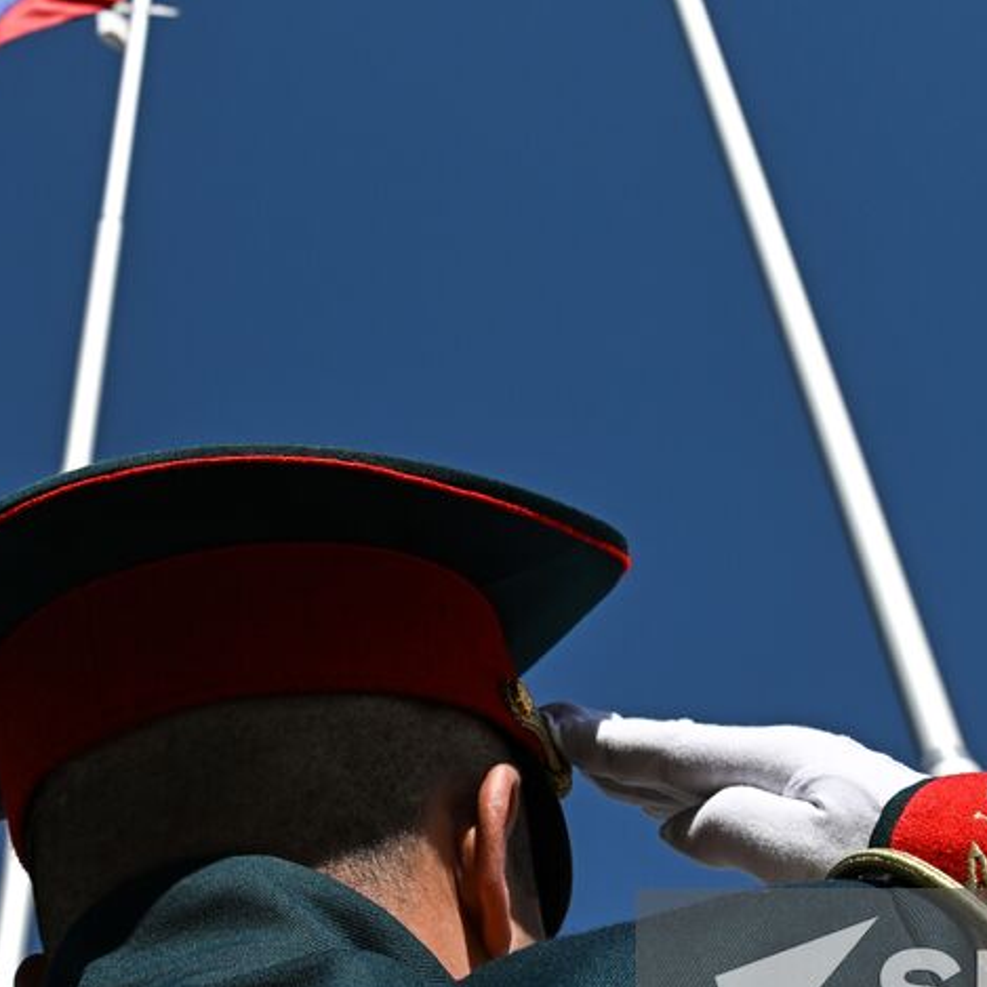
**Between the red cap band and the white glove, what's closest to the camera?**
the red cap band

